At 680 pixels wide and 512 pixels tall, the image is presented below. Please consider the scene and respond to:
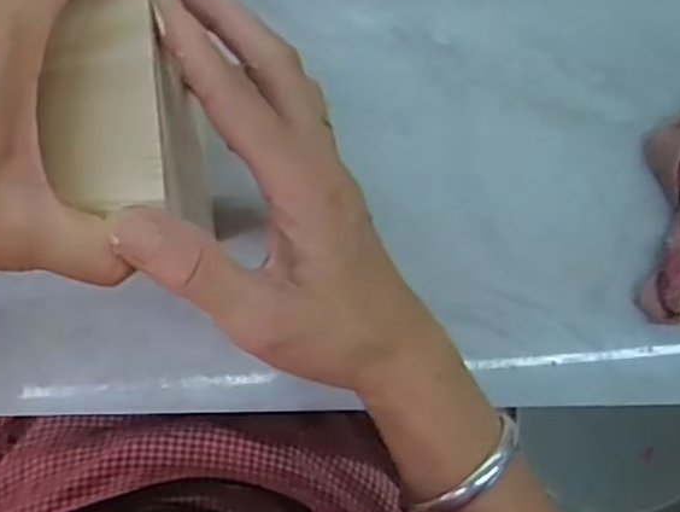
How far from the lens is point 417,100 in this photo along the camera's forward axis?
1.264 feet

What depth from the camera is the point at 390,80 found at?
38.5 cm

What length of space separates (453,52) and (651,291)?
0.513ft

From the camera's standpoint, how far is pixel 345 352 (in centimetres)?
26.4

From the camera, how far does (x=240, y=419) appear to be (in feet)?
1.32

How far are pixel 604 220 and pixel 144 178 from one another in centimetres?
23.5

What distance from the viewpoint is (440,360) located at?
28.5 centimetres

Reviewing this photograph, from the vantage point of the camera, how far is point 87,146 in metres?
0.26

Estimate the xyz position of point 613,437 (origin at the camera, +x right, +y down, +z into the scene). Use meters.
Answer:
(0.274, 0.183, 0.735)

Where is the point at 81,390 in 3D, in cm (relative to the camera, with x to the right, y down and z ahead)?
(-13.2, 6.9, 37.3)

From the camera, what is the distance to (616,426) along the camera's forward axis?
0.73 metres

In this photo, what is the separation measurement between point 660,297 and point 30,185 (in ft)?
0.97

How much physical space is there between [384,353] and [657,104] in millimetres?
211

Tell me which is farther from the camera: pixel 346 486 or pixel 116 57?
pixel 346 486

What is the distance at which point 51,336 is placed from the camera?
0.37 meters

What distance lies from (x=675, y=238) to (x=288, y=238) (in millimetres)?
216

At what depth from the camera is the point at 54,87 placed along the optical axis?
264 mm

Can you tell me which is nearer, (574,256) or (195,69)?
(195,69)

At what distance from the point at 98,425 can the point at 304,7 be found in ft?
0.81

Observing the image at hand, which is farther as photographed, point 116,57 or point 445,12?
point 445,12

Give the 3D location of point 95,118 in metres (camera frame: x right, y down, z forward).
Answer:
(-0.085, -0.047, 0.264)
